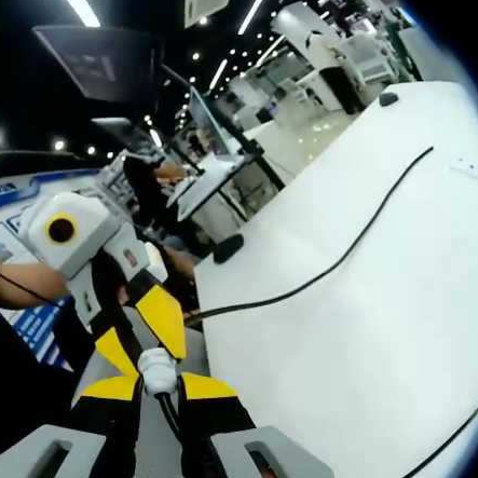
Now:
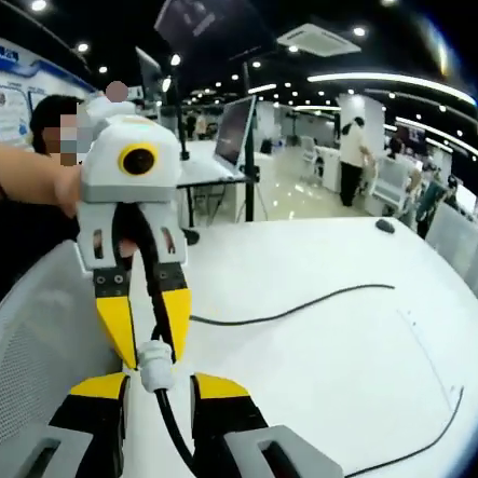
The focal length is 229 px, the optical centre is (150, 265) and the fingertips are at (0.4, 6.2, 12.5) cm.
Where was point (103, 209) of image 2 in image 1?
[83, 274]
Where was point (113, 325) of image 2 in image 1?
[110, 354]
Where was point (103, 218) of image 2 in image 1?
[85, 281]
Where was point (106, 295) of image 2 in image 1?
[101, 335]
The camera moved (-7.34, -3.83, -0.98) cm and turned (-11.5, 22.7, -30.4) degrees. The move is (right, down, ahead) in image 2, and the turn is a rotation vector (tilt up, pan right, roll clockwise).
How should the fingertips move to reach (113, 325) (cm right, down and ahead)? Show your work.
In image 1: (110, 354)
Lens distortion: small
Without the rotation = (110, 354) rotated by (11.5, -22.7, 30.4) degrees = (-24, 255)
Disparity in x = -24 - 113 = -137 px
Pixels from centre = -24 - 150 = -174 px
Depth = (focal length * move right - pixels from centre * move ahead) / disparity = (229 * (-7.34) - (-174) * (-0.98)) / (-137) = (-1680.86 - 170.52) / (-137) = -1851.38 / (-137) = 13.5 cm
Right of the camera = (x - centre x) * depth / focal length = (113 - 150) * 13.5 / 229 = -2.2 cm
Down from the camera = (y - centre y) * depth / focal length = (325 - 265) * 13.5 / 229 = 3.5 cm
From the fingertips = (right, down, depth) - fingertips = (-2.2, 3.5, 13.5) - (0.4, 6.2, 12.5) = (-2.6, -2.7, 1.0) cm
Is that point where the fingertips would close? no
